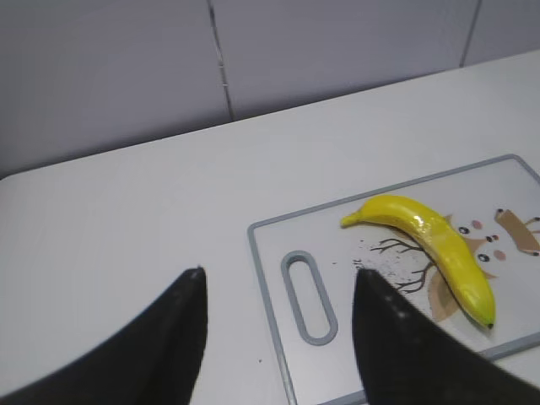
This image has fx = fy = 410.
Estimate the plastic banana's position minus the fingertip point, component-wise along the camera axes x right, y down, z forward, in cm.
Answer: (14.4, -0.6, 35.1)
